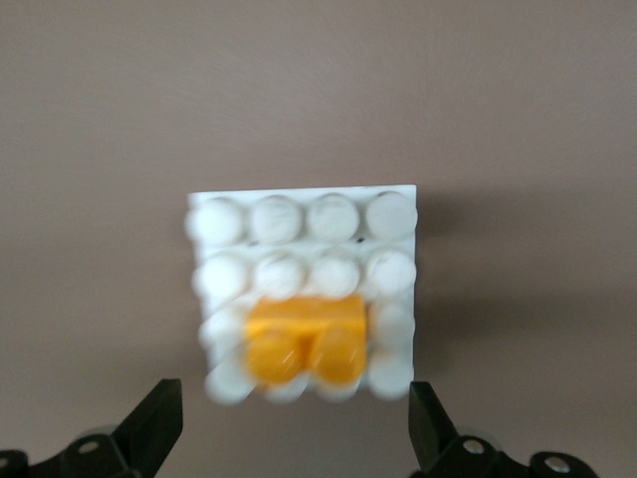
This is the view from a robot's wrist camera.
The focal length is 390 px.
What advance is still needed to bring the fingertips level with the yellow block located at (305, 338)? 3.7 centimetres
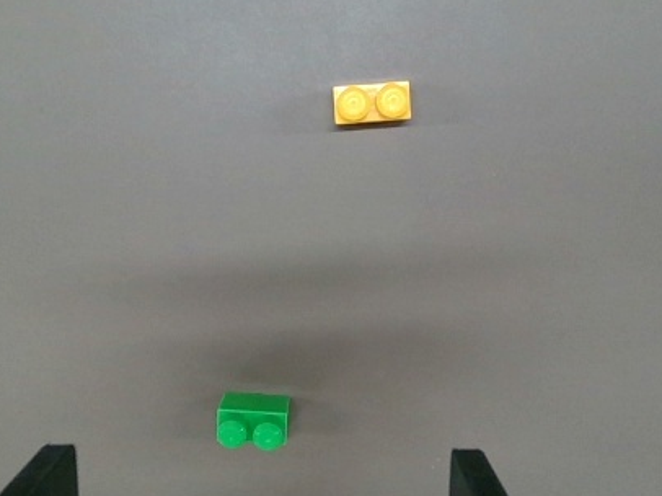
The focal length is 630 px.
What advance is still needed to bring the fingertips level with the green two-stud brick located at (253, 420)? 39.4 centimetres
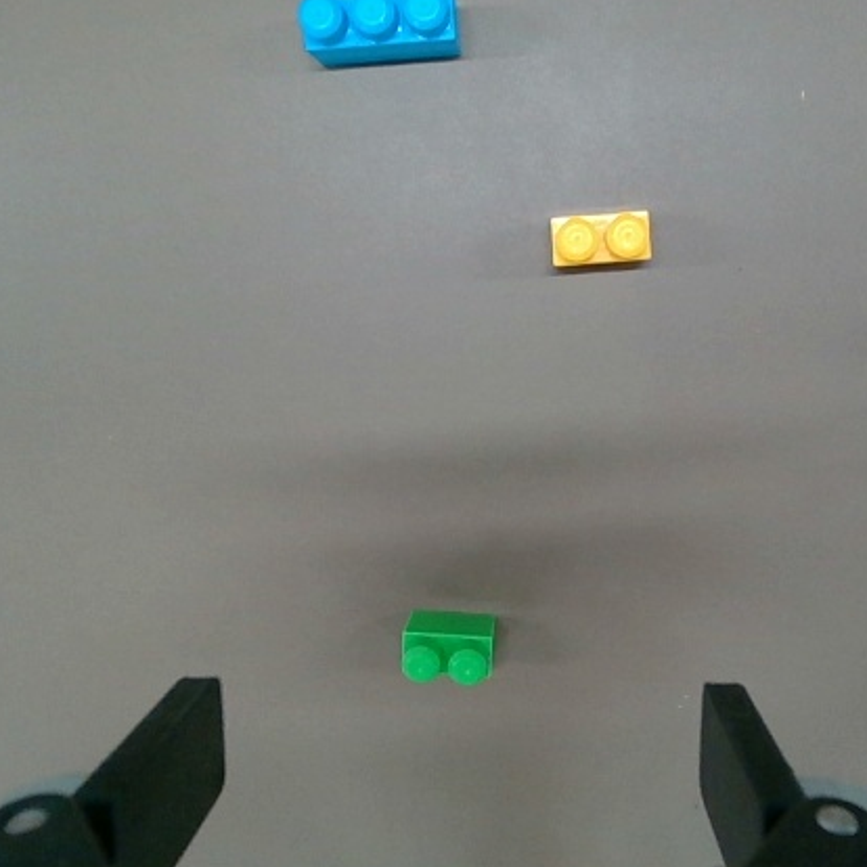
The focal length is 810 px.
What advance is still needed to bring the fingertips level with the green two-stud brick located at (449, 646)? 39.4 centimetres
